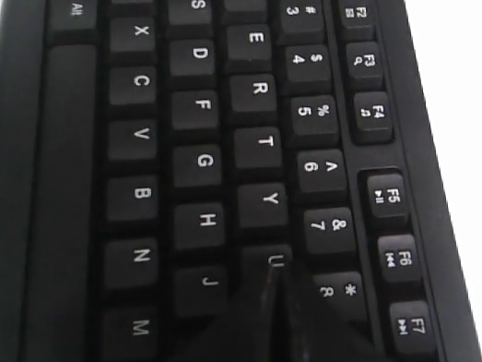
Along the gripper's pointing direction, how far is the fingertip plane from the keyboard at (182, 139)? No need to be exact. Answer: It's 4 centimeters.
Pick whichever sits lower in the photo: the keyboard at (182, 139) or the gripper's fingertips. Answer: In the photo, the gripper's fingertips appear lower than the keyboard at (182, 139).
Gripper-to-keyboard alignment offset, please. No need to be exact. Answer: Move 3 centimeters to the left and 4 centimeters up to align with the keyboard.
